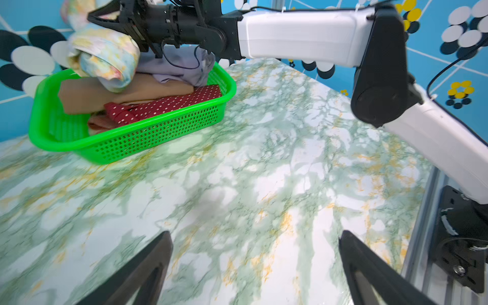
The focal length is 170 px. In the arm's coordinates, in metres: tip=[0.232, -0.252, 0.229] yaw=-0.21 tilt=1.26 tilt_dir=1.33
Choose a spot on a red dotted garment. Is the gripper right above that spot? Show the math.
Red dotted garment: at (163, 106)
Going straight down, the gripper lands at: (237, 293)
Gap right in the picture ≈ -0.186 m
Gap up in the picture ≈ 0.293 m
Picture right, in the arm's axes = (cos(yaw), sin(yaw)) = (cos(-0.21), sin(-0.21)) = (0.978, -0.208)
Picture up, in the arm's axes = (-sin(yaw), cos(yaw)) = (0.208, 0.978)
Move = gap right · picture right + gap up · picture up = -0.186 · (0.978, -0.208) + 0.293 · (0.208, 0.978) = (-0.121, 0.325) m
Target = tip + move = (0.232, -0.252) + (-0.121, 0.325) = (0.111, 0.073) m
Distance to move = √((-0.121)² + 0.325²) = 0.347 m
Lined up (within 0.02 m)? 0.347 ≥ 0.02, so no
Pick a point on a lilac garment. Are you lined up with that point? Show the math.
Lilac garment: at (182, 66)
Going straight down, the gripper lands at: (237, 293)
Gap right in the picture ≈ -0.161 m
Gap up in the picture ≈ 0.379 m
Picture right, in the arm's axes = (cos(yaw), sin(yaw)) = (cos(-0.21), sin(-0.21)) = (0.978, -0.208)
Picture up, in the arm's axes = (-sin(yaw), cos(yaw)) = (0.208, 0.978)
Move = gap right · picture right + gap up · picture up = -0.161 · (0.978, -0.208) + 0.379 · (0.208, 0.978) = (-0.079, 0.404) m
Target = tip + move = (0.232, -0.252) + (-0.079, 0.404) = (0.153, 0.152) m
Distance to move = √((-0.079)² + 0.404²) = 0.412 m
Lined up (within 0.02 m)? 0.412 ≥ 0.02, so no
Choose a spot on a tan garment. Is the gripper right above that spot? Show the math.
Tan garment: at (87, 94)
Going straight down, the gripper lands at: (237, 293)
Gap right in the picture ≈ -0.312 m
Gap up in the picture ≈ 0.264 m
Picture right, in the arm's axes = (cos(yaw), sin(yaw)) = (cos(-0.21), sin(-0.21)) = (0.978, -0.208)
Picture up, in the arm's axes = (-sin(yaw), cos(yaw)) = (0.208, 0.978)
Move = gap right · picture right + gap up · picture up = -0.312 · (0.978, -0.208) + 0.264 · (0.208, 0.978) = (-0.250, 0.323) m
Target = tip + move = (0.232, -0.252) + (-0.250, 0.323) = (-0.018, 0.071) m
Distance to move = √((-0.250)² + 0.323²) = 0.408 m
Lined up (within 0.02 m)? 0.408 ≥ 0.02, so no
